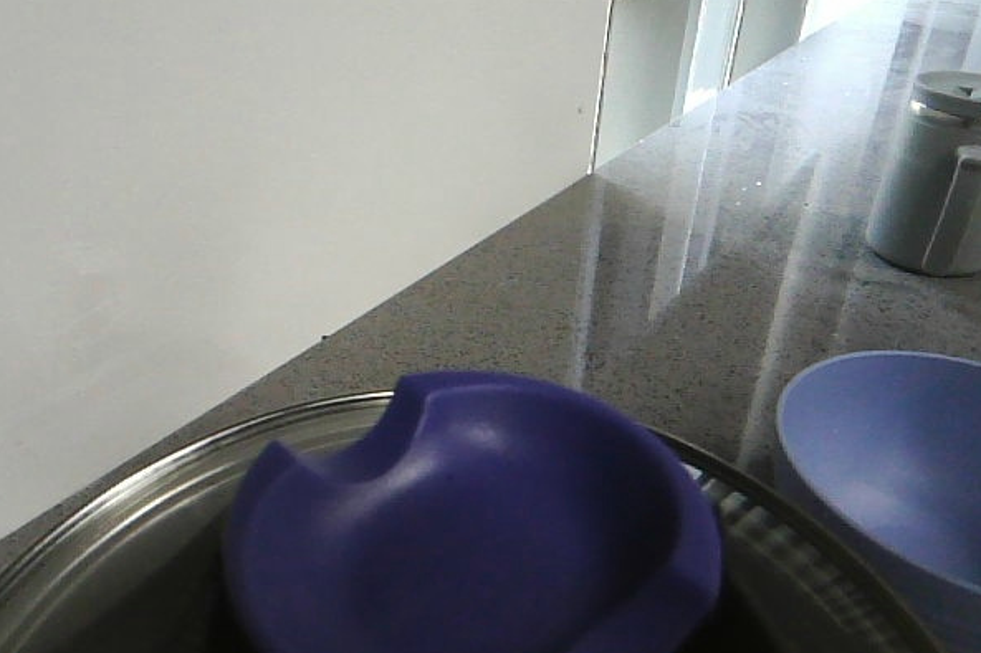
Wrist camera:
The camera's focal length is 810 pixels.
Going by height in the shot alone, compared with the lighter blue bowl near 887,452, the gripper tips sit lower.
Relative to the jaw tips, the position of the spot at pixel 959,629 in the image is lower.
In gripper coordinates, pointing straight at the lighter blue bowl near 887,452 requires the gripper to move down.
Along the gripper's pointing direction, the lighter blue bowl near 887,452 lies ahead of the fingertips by 240 mm.
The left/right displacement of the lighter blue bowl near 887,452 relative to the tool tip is 199 mm to the right.
